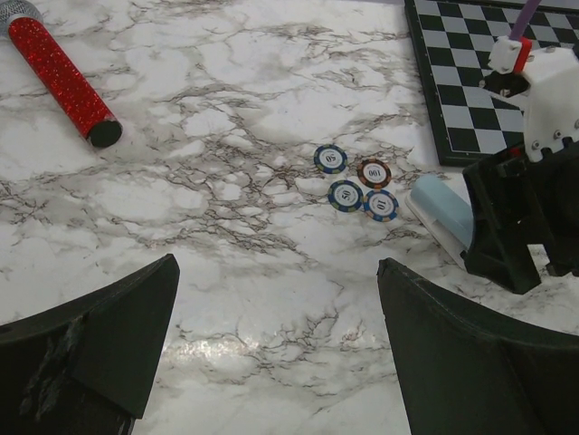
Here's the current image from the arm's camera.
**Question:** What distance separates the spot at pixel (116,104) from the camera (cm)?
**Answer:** about 41.7 cm

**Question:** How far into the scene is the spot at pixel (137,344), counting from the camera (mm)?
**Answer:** about 111 mm

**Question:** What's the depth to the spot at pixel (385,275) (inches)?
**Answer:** about 5.4 in

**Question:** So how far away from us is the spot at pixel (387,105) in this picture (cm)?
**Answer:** about 46.0 cm

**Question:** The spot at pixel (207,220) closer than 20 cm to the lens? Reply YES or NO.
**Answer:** NO

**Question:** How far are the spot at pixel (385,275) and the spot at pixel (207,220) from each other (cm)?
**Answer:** about 25.9 cm

